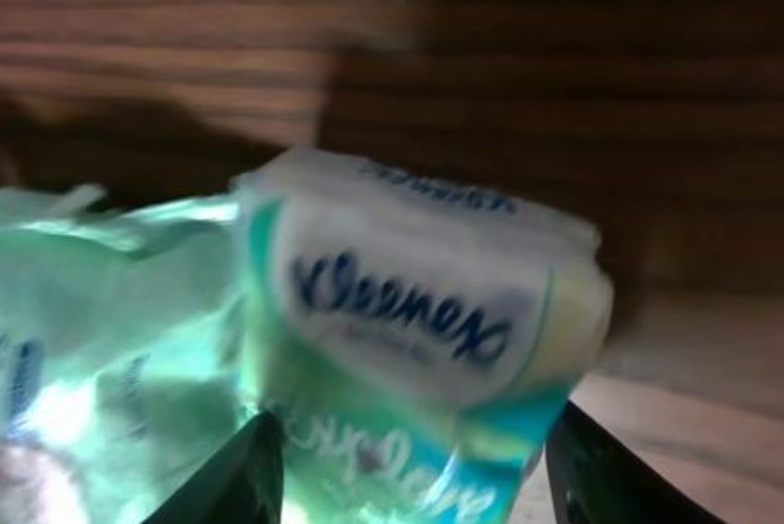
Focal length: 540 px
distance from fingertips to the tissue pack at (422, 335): 1.2 in.
